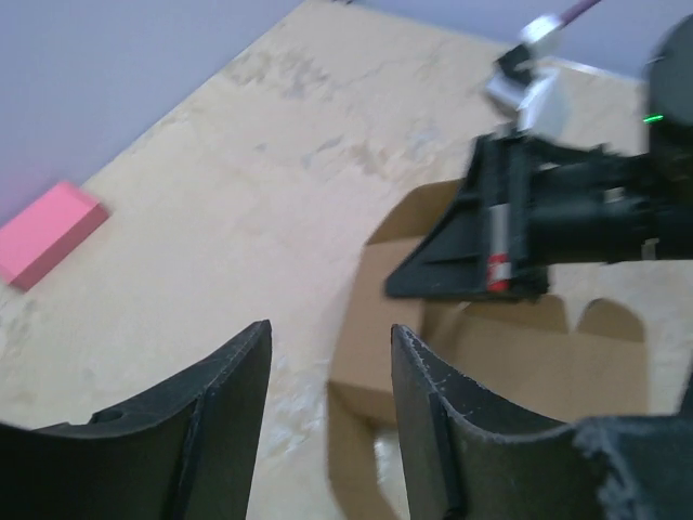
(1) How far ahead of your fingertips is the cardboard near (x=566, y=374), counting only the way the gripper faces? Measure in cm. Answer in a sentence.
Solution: To be level with the cardboard near (x=566, y=374), the gripper must still advance 9.2 centimetres.
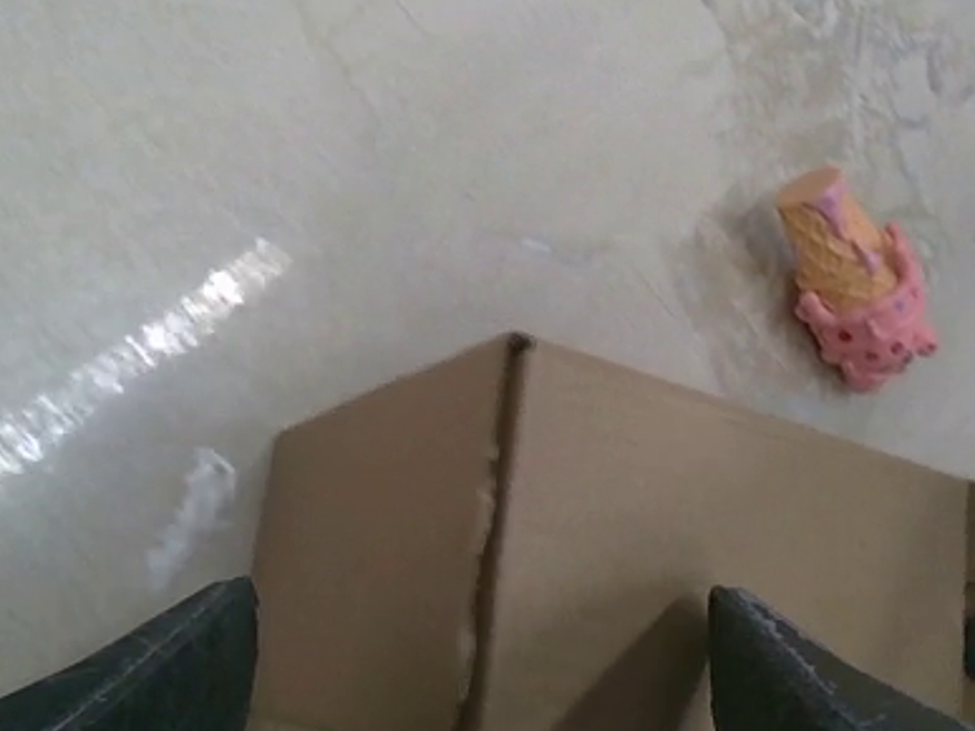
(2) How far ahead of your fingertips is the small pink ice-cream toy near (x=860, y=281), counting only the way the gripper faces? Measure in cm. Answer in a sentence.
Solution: To be level with the small pink ice-cream toy near (x=860, y=281), the gripper must still advance 15.3 centimetres.
